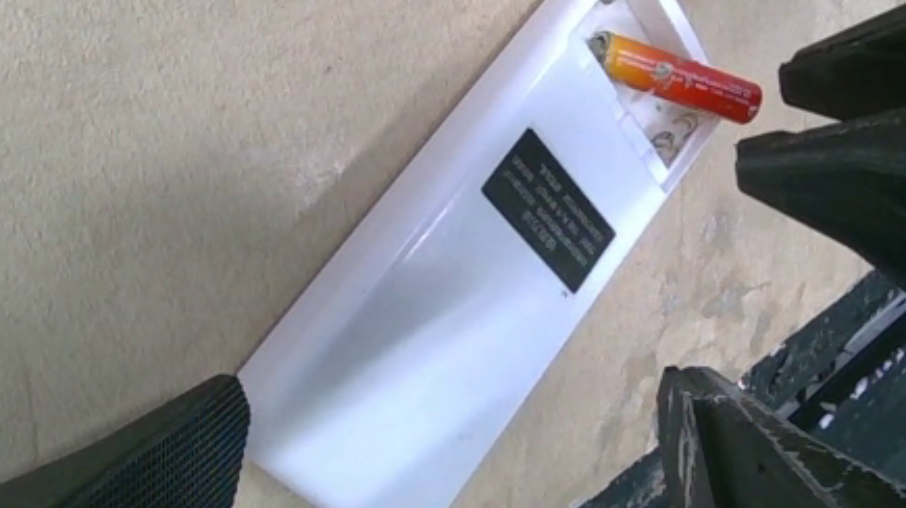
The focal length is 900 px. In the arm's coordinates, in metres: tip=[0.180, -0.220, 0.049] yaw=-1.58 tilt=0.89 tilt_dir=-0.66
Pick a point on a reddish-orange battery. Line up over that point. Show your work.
Reddish-orange battery: pixel (655, 71)
Going straight down, the gripper lands at: (389, 347)
Offset right in the image ~ 0.067 m
Offset up in the image ~ 0.052 m
Image right, in the arm's axes = (cos(yaw), sin(yaw)) = (cos(-1.58), sin(-1.58)) = (-0.009, -1.000)
Image up, in the arm's axes = (-sin(yaw), cos(yaw)) = (1.000, -0.009)
Move = offset right * image right + offset up * image up = 0.067 * (-0.009, -1.000) + 0.052 * (1.000, -0.009) = (0.051, -0.067) m
New position = tip + move = (0.180, -0.220) + (0.051, -0.067) = (0.231, -0.287) m
Length of the move = sqrt(0.051**2 + (-0.067)**2) = 0.084 m
Lined up to begin with (within 0.02 m)? 0.084 >= 0.02, so no
